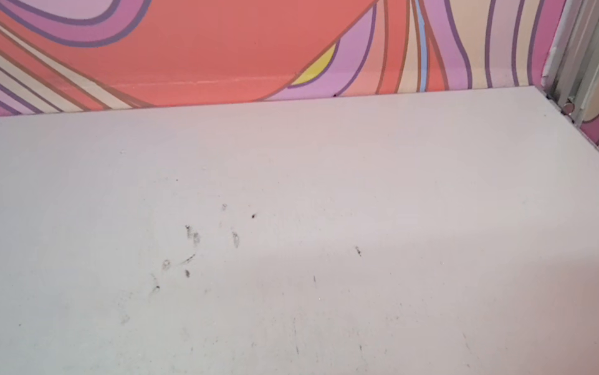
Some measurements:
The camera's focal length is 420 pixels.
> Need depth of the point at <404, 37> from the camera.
0.407m.
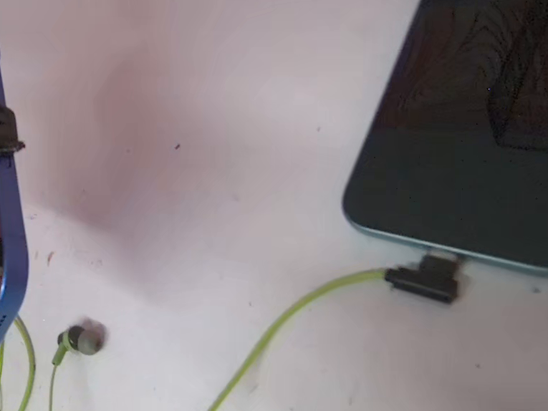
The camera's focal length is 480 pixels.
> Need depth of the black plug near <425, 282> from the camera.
0.186m.
